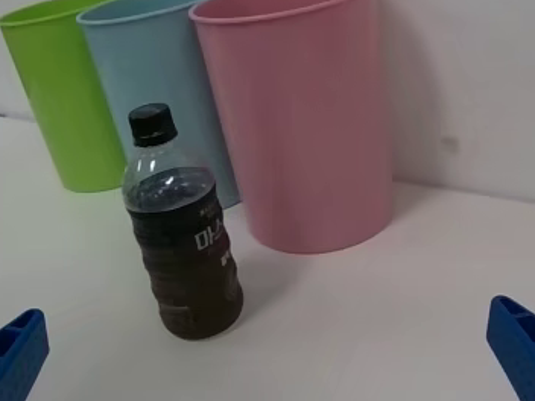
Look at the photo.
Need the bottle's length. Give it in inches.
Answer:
7.2 inches.
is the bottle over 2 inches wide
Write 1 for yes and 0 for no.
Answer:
1
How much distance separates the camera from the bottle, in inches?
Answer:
16.4 inches.
